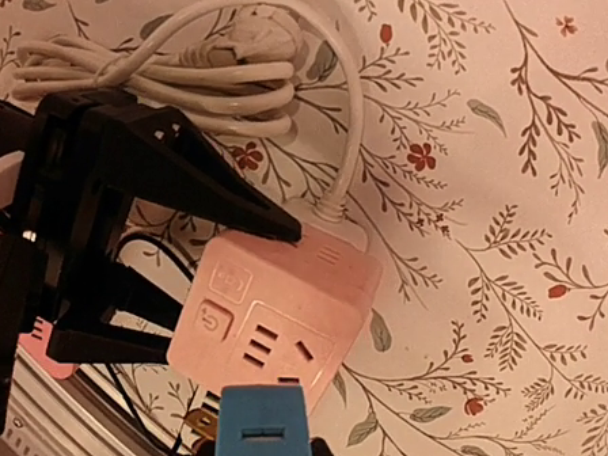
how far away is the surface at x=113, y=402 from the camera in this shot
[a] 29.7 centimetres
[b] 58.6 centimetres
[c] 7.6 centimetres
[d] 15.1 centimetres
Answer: a
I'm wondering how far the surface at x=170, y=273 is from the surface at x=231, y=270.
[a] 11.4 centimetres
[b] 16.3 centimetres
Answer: a
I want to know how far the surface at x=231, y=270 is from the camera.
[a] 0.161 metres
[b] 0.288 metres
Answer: a
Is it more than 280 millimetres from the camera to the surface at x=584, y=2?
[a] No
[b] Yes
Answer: a
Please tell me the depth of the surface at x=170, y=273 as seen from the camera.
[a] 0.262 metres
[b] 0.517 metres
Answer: a
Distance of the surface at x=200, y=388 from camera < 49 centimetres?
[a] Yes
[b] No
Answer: a
